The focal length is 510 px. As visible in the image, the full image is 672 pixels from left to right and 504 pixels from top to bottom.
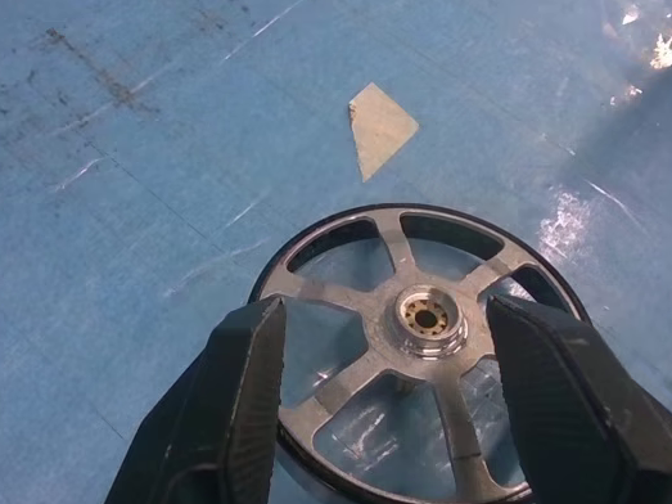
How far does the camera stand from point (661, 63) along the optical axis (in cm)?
19.5

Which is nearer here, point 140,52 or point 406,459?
point 406,459

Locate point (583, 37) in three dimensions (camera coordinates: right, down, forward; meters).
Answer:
(0.098, -0.084, 0.199)

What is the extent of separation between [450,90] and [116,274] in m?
0.133

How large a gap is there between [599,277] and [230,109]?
0.138 metres

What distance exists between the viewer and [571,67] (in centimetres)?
19.3

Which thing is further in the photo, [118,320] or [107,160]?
[107,160]

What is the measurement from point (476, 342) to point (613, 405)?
2.34 inches

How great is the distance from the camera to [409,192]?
0.558ft

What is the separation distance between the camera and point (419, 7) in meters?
0.204

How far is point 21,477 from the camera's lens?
131 mm

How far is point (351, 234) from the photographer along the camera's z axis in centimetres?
15.0

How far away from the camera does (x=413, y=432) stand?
0.434ft

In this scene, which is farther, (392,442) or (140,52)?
(140,52)

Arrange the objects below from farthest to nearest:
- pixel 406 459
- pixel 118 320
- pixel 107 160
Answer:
pixel 107 160 → pixel 118 320 → pixel 406 459

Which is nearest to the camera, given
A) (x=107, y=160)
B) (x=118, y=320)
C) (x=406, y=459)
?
(x=406, y=459)

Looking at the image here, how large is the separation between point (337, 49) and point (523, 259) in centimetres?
11.0

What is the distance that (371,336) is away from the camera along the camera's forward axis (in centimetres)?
11.9

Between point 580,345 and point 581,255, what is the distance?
0.317 feet

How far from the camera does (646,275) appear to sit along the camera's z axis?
16.0 cm

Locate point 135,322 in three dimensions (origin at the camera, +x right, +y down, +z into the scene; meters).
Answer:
(-0.060, 0.021, 0.151)

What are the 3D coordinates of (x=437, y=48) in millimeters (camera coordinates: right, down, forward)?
(39, -79, 196)

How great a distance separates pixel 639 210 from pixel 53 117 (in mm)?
207
